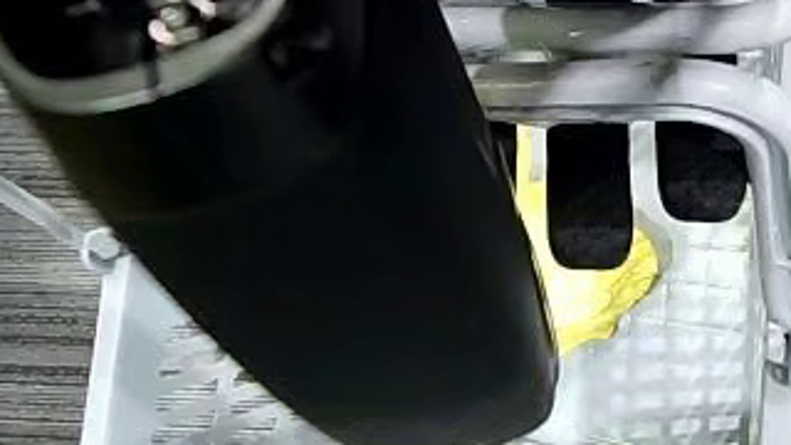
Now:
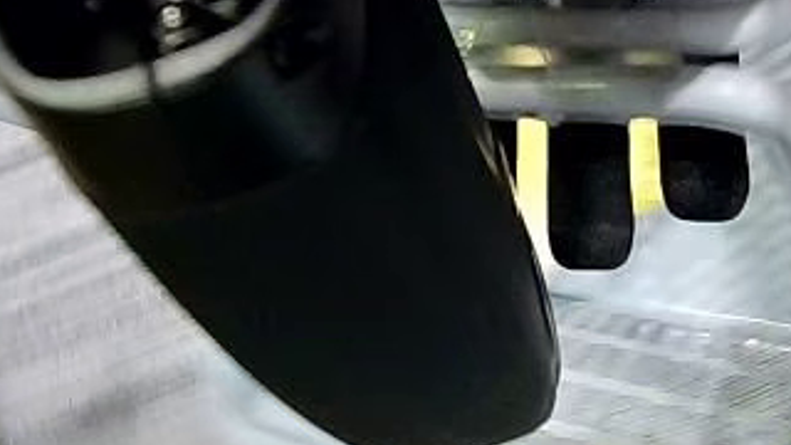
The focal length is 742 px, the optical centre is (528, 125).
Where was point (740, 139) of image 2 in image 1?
on the gripper
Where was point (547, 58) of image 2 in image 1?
moved
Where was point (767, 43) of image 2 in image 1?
moved
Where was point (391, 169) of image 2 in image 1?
on the gripper
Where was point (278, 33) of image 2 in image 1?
on the gripper
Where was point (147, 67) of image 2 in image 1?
on the gripper
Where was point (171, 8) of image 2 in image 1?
on the gripper
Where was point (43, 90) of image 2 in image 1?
on the gripper
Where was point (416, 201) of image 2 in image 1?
on the gripper
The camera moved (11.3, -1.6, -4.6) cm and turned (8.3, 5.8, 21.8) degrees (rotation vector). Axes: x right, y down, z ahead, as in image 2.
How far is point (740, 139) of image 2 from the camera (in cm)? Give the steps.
Match in image 1: it moves with the camera, so can't triangulate
Estimated depth ≈ 12.6 cm
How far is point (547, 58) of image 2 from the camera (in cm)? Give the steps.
Match in image 1: it moved, so can't triangulate
Estimated depth ≈ 10.4 cm
